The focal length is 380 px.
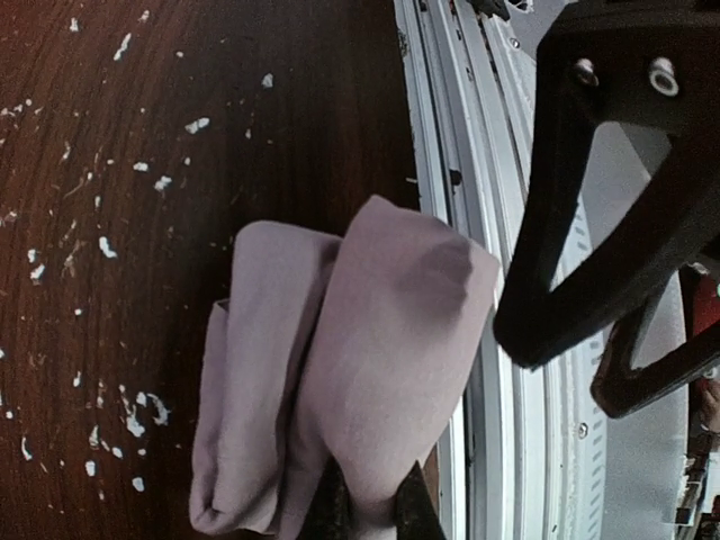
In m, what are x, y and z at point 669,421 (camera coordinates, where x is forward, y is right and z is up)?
(0.361, 0.387, -0.181)

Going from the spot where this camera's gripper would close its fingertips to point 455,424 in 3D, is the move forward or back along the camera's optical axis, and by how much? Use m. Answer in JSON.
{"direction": "forward", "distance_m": 0.073}

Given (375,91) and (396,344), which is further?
(375,91)

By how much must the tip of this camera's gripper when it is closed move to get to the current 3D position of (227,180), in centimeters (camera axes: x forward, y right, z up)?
(1.2, -4.4, 8.2)

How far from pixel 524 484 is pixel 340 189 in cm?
16.5

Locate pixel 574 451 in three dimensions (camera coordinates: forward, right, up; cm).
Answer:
(18.9, 12.2, -10.2)

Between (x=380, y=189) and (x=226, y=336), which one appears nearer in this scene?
(x=226, y=336)

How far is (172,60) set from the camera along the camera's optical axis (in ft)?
0.32

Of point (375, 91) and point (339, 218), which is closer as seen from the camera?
point (339, 218)

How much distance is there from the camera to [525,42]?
0.857 feet

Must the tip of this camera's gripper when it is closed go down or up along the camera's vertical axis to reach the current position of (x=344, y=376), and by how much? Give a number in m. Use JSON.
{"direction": "up", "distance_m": 0.032}

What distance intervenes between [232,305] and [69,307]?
0.146 feet

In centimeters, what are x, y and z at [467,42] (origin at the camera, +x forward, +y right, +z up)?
(20.8, 6.3, 15.5)

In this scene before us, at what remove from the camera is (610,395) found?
3.78 inches

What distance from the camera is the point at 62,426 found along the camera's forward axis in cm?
6.7

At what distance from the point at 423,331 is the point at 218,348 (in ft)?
0.17

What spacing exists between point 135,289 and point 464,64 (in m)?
0.21

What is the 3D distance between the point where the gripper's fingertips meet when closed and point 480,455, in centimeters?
9.6

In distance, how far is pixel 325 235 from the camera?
0.328 feet

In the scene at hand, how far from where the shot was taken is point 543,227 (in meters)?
0.07

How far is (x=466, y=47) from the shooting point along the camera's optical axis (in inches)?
8.21

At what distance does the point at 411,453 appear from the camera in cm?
7.8

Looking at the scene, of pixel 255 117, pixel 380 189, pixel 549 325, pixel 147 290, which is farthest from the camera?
pixel 380 189

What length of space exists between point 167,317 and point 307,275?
0.130 feet

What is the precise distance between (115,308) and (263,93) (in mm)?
85

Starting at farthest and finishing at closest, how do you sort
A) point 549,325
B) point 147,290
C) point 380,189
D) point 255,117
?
1. point 380,189
2. point 255,117
3. point 147,290
4. point 549,325

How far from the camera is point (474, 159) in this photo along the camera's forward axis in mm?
183
